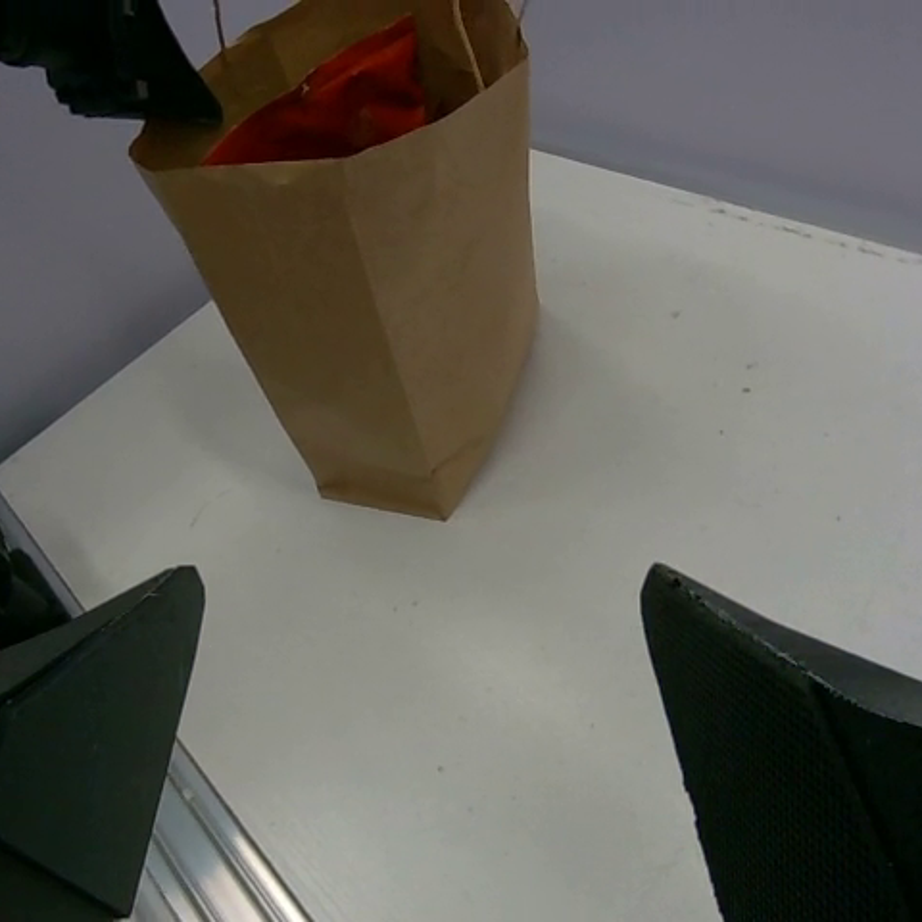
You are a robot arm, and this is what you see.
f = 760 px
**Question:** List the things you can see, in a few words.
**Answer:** paper bag, red-orange item, white table, black gripper fingers, metal rail

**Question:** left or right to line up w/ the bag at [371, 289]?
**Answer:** left

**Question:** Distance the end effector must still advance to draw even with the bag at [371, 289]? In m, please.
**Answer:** 0.272 m

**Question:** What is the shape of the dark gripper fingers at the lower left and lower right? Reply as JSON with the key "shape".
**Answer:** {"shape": "tapered wedge"}

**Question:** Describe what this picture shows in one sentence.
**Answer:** A brown paper bag with a red-orange item inside stands on a white surface, with a black gripper at its rim and two more dark gripper fingers in the foreground.

